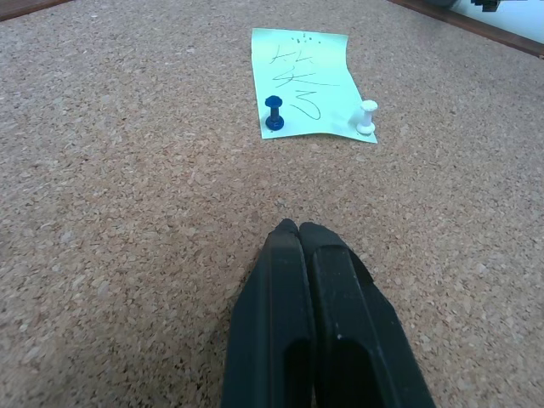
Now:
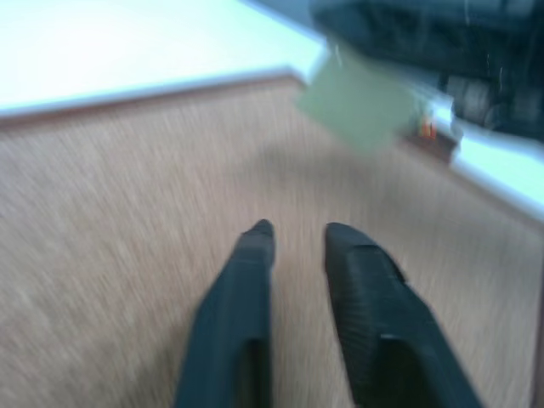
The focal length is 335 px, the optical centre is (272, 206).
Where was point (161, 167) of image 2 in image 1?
[90, 63]
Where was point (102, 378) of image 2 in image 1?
[38, 305]
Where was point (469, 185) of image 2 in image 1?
[481, 28]
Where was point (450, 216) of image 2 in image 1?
[458, 65]
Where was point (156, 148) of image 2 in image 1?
[83, 43]
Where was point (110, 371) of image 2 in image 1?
[48, 295]
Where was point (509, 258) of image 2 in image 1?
[534, 101]
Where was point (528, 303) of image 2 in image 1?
out of view
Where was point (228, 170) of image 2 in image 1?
[176, 54]
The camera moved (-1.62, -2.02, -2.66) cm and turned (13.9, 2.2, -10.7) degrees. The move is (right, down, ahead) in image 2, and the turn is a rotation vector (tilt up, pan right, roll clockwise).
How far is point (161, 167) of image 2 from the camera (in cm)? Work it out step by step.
In image 1: (90, 63)
Lens distortion: small
Corrected for the turn = (90, 63) rotated by (-13.9, -2.2, 10.7) degrees = (109, 120)
Shift in x = 109 - 161 = -52 px
Pixels from centre = 109 - 272 = -163 px
Depth = (focal length · move right - pixels from centre · move ahead) / shift = (335 · (-1.62) - (-163) · (-2.66)) / (-52) = (-542.7 - 433.58) / (-52) = -976.28 / (-52) = 18.8 cm
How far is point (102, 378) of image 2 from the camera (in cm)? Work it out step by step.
In image 1: (38, 305)
Lens distortion: small
Corrected for the turn = (38, 305) rotated by (-13.9, -2.2, 10.7) degrees = (-30, 351)
Shift in x = -30 - 102 = -132 px
Pixels from centre = -30 - 272 = -302 px
Depth = (focal length · move right - pixels from centre · move ahead) / shift = (335 · (-1.62) - (-302) · (-2.66)) / (-132) = (-542.7 - 803.32) / (-132) = -1346.02 / (-132) = 10.2 cm
